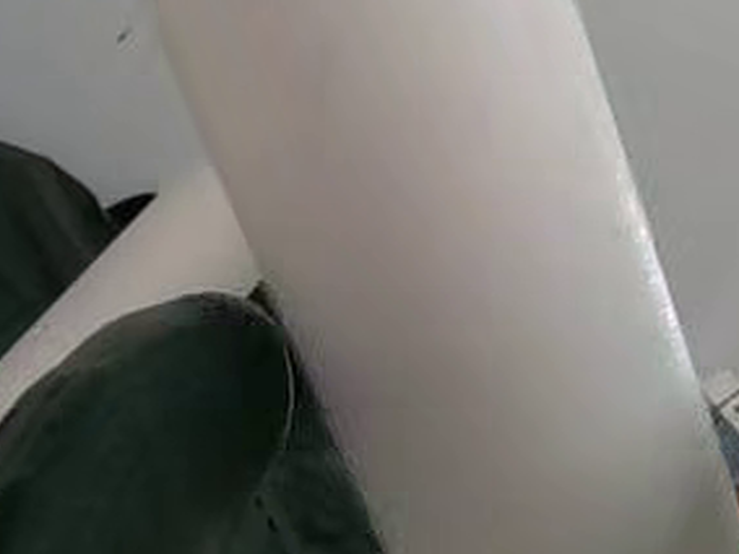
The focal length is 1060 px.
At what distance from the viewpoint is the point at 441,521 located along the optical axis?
0.089 m

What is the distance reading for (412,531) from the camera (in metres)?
0.092

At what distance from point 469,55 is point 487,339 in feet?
0.074

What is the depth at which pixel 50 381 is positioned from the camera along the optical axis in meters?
0.079

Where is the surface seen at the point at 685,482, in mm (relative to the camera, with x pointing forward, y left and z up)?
(91, -28, -18)

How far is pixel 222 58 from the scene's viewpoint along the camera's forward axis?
0.083m

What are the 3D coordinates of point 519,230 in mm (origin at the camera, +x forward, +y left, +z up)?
(84, -12, 4)

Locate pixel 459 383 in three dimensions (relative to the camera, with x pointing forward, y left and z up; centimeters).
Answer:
(8.6, -0.7, -0.9)

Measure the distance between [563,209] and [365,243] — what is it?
16mm

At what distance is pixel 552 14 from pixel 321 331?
0.032 m

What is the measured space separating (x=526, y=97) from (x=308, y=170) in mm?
18

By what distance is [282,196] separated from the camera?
0.086 meters

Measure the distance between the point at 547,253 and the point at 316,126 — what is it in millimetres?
21

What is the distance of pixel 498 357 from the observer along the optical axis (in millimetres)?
85

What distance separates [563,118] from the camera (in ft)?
0.278

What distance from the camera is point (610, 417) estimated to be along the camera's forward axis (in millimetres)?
87

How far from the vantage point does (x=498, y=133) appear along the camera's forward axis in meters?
0.082

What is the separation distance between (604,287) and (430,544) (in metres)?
0.027
